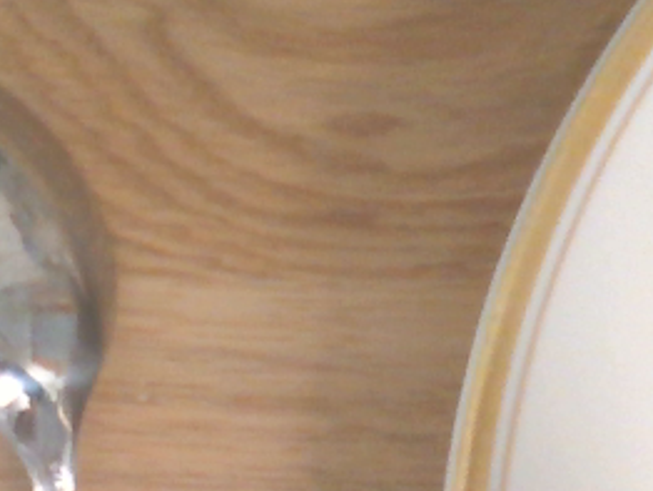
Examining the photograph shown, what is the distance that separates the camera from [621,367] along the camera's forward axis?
0.591 ft

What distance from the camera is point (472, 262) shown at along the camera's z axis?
20.2cm

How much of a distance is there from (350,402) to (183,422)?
22mm

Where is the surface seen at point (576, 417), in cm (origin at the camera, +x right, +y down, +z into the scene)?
(2.9, 2.0, 17.9)

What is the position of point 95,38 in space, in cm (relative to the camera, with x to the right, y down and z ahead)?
(-3.1, -2.8, 20.1)

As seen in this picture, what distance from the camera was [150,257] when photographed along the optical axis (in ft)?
0.66

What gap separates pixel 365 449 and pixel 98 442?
35 mm

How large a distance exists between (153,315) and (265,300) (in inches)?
0.59

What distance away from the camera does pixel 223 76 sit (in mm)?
202

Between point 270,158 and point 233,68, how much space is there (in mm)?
13

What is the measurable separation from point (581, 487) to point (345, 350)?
1.46 inches

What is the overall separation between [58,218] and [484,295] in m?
0.06

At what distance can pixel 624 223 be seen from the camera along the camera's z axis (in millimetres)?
180

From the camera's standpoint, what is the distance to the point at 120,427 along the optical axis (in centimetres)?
19.8

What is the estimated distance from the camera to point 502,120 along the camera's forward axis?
0.20 metres

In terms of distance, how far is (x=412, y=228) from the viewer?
0.662ft

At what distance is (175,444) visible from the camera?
19.8 cm

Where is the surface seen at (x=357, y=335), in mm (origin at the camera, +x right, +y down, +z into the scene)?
(4, 12, 201)
